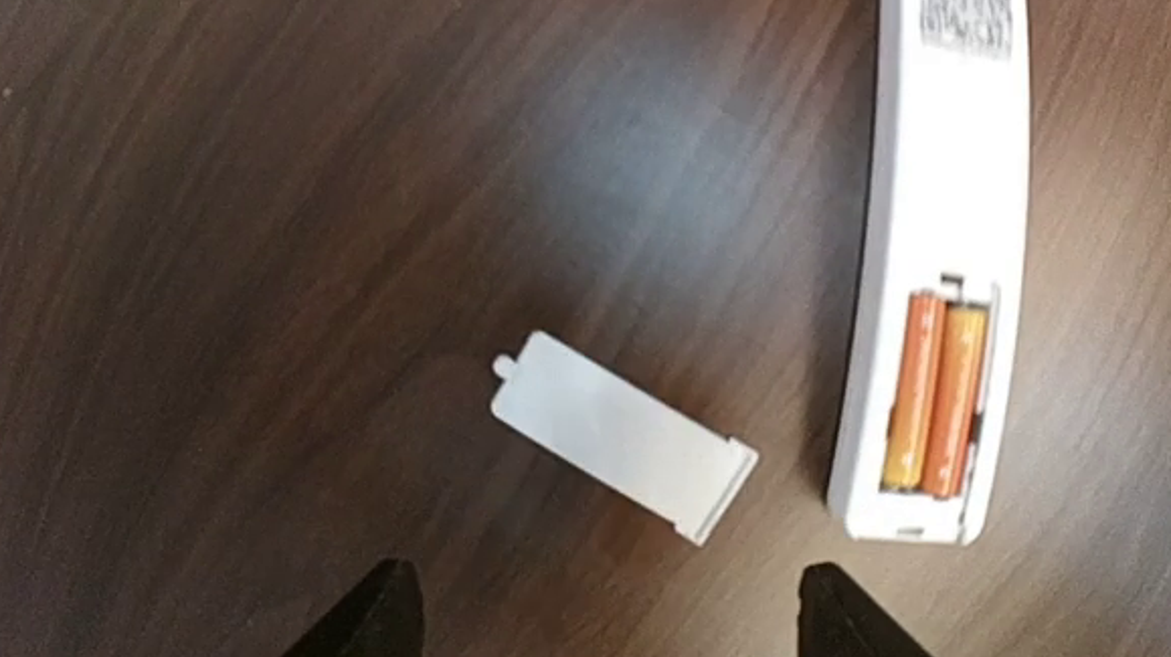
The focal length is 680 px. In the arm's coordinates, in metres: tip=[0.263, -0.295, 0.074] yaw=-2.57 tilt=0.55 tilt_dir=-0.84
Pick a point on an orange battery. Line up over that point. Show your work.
Orange battery: pixel (923, 336)
Going straight down, the gripper lands at: (634, 495)
Offset right in the picture ≈ 0.065 m
Offset up in the picture ≈ 0.038 m
Picture right, in the arm's axes = (cos(yaw), sin(yaw)) = (cos(-2.57), sin(-2.57)) = (-0.841, -0.541)
Picture up, in the arm's axes = (-sin(yaw), cos(yaw)) = (0.541, -0.841)
Move = offset right × picture right + offset up × picture up = 0.065 × (-0.841, -0.541) + 0.038 × (0.541, -0.841) = (-0.034, -0.067) m
Target = tip + move = (0.263, -0.295) + (-0.034, -0.067) = (0.229, -0.362) m
Length of the move = √((-0.034)² + (-0.067)²) = 0.075 m
Lined up before moving (within 0.02 m)? 0.075 ≥ 0.02, so no
